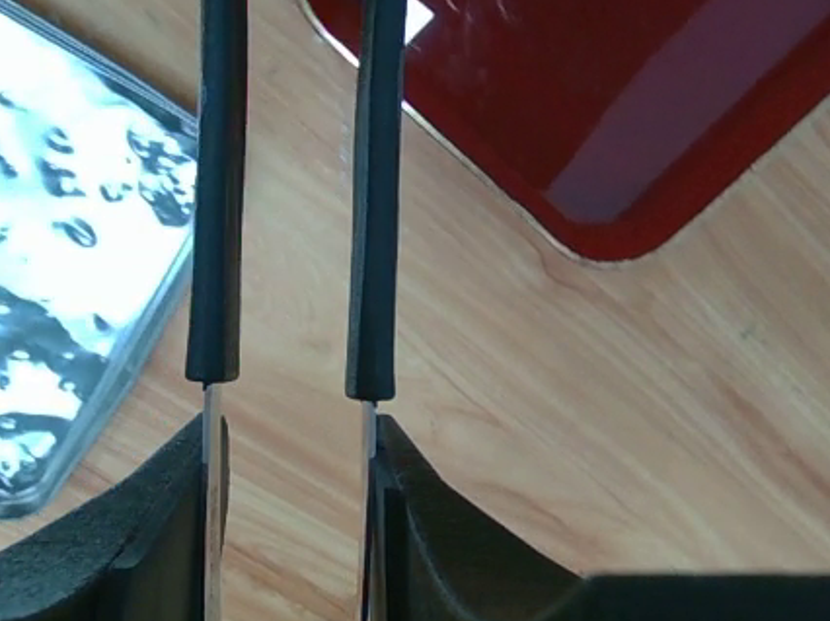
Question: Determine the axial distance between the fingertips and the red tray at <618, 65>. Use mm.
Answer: 165mm

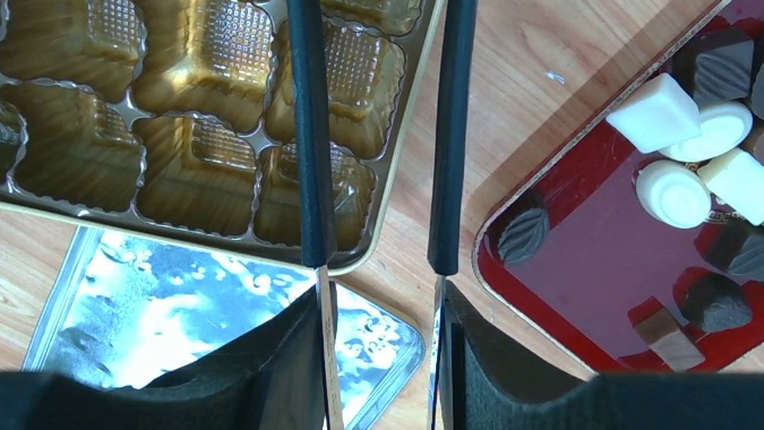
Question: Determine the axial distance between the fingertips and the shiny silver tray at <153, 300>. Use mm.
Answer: 56mm

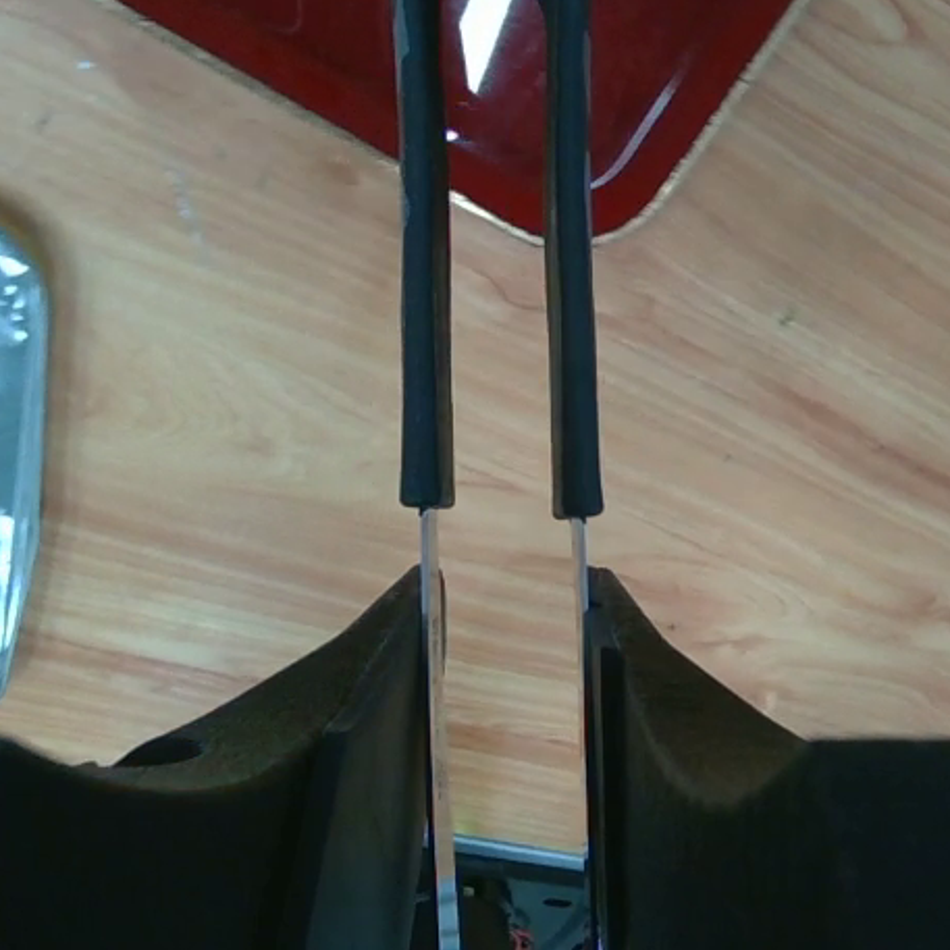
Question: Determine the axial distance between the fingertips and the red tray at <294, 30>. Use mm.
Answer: 136mm

